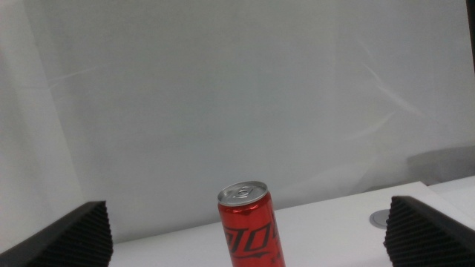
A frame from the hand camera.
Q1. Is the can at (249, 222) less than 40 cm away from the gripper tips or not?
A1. yes

